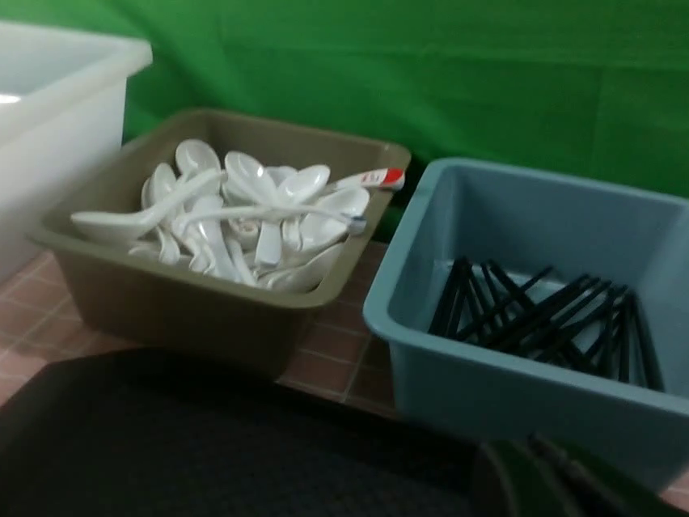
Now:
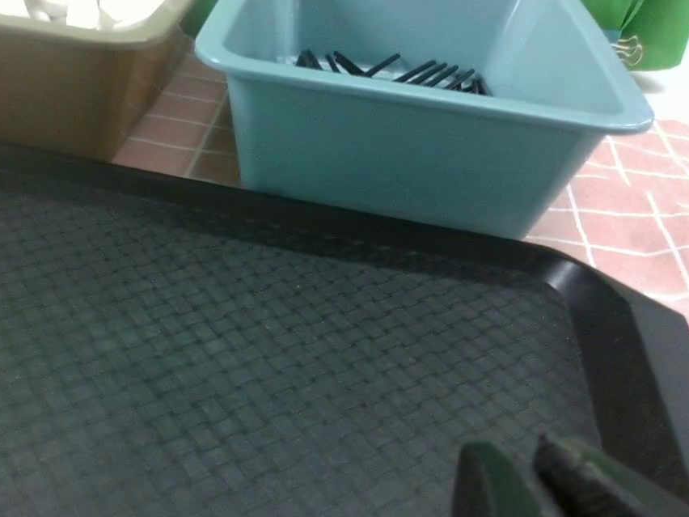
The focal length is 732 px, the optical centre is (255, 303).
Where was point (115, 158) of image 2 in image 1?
[285, 372]
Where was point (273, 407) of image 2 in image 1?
out of view
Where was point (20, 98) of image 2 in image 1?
[215, 329]
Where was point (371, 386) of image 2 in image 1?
out of view
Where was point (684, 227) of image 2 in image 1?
out of view
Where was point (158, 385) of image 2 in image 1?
out of view
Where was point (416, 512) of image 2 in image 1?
out of view
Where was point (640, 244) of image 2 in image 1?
out of view
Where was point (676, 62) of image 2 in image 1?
out of view
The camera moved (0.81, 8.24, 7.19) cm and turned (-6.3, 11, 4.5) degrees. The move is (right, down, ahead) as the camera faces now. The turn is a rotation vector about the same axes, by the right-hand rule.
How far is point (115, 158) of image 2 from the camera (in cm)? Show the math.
Match in image 1: (285, 372)
Lens distortion: small
Corrected for the turn = (285, 372) rotated by (6.3, -11, -4.5) degrees = (146, 294)
Parallax in y = 294 - 158 = 136 px
Pixels from centre = 294 - 303 = -9 px
Depth = (focal length * move down - pixels from centre * move ahead) / parallax = (732 * 8.24 - (-9) * 7.19) / 136 = (6031.68 - (-64.71)) / 136 = 6096.39 / 136 = 44.8 cm
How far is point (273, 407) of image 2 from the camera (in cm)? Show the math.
Match in image 1: out of view, so can't triangulate
Depth by eye ≈ 29.6 cm
